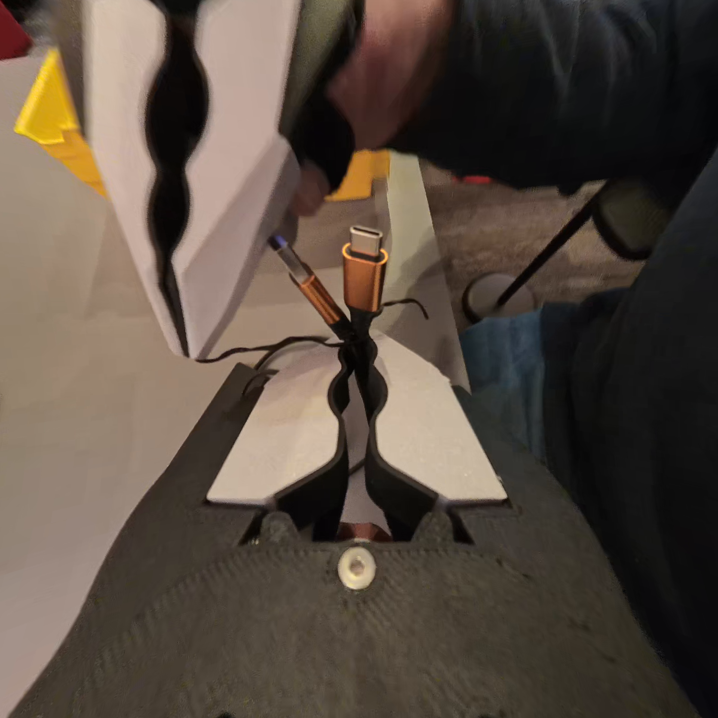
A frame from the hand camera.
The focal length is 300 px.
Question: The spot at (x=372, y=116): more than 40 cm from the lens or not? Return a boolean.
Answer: false

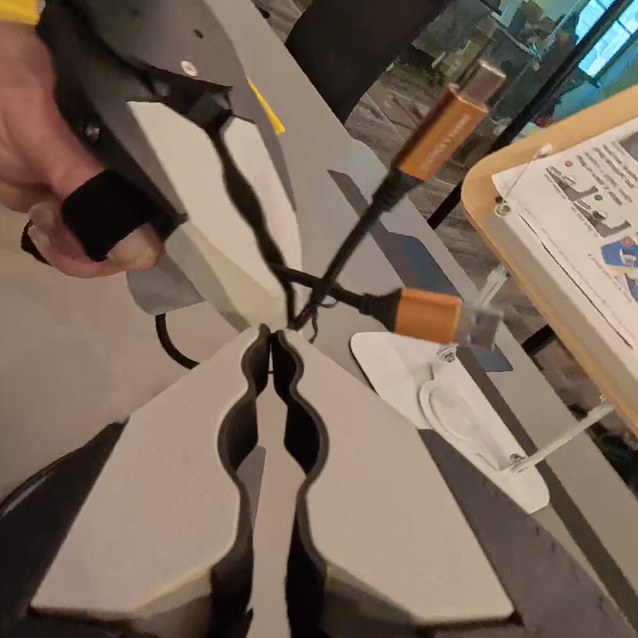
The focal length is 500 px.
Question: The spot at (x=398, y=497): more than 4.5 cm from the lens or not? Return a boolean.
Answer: true

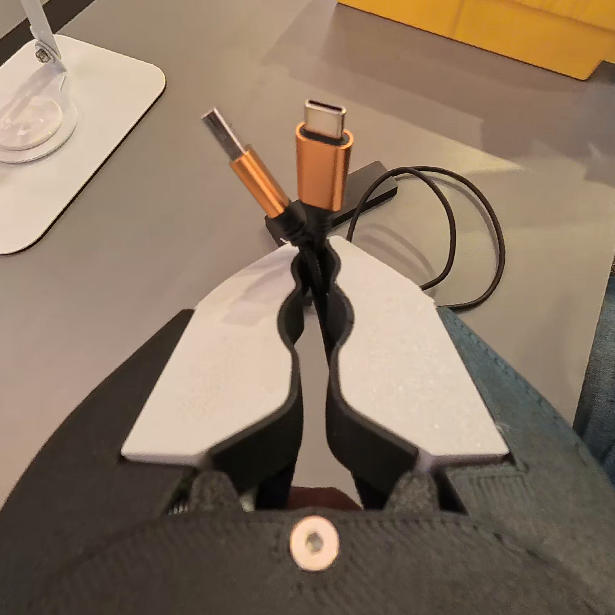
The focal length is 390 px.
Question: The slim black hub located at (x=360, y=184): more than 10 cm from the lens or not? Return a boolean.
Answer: true

